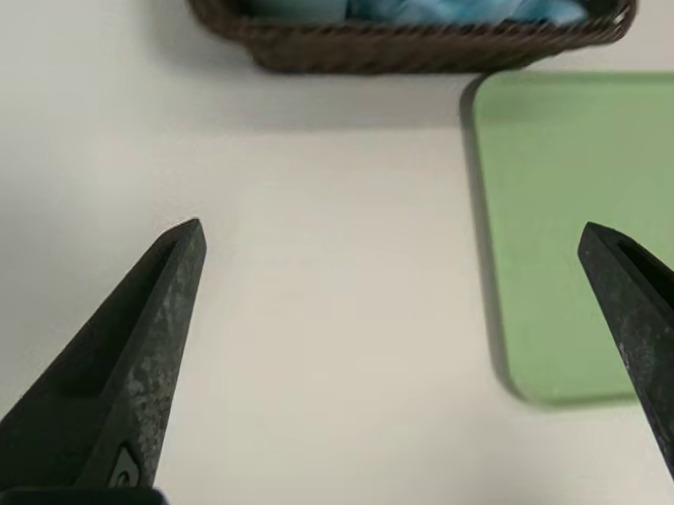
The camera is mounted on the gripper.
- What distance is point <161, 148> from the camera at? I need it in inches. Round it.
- 16in or so.
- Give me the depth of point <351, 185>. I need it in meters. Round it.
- The camera is 0.40m from point <351, 185>.
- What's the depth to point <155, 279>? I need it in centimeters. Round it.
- Close to 10cm.
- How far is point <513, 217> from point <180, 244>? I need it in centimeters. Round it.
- Looks like 34cm.
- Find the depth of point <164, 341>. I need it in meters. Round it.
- Approximately 0.10m.
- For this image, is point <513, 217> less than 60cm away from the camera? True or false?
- True
